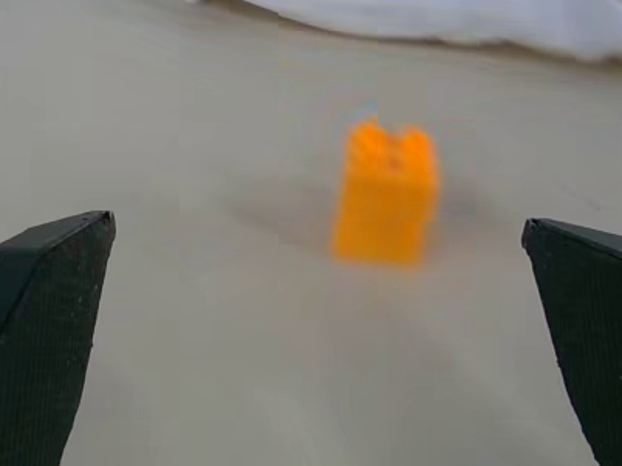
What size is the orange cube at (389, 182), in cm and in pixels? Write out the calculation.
True size ≈ 4.9 cm
Endpoints: (377, 262), (398, 132)
Size in the image = √((398 - 377)² + (262 - 132)²) = 132 px
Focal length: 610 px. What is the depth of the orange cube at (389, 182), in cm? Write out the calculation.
Distance = focal length · true size / size in the image = 610 · 4.9 / 132 = 22.6 cm
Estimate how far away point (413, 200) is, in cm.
20.8
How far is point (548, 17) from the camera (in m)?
0.355
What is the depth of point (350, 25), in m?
0.383
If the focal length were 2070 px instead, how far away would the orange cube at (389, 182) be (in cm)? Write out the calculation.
Distance = focal length · true size / size in the image = 2070 · 4.9 / 132 = 76.8 cm
